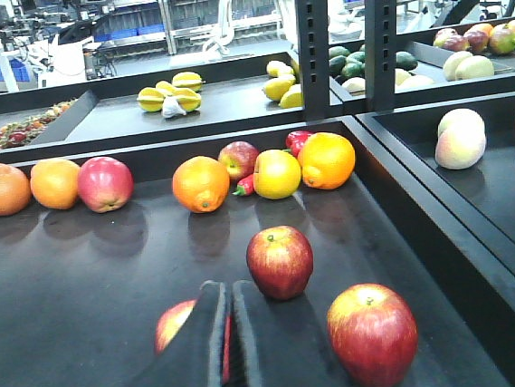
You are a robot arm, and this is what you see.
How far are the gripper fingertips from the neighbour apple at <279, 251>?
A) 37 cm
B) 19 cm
A
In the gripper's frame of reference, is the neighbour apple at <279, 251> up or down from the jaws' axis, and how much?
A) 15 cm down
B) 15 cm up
A
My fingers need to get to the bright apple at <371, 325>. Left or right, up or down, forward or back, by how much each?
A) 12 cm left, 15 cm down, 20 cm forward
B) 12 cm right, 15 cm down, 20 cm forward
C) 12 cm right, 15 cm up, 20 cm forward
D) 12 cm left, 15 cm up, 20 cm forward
B
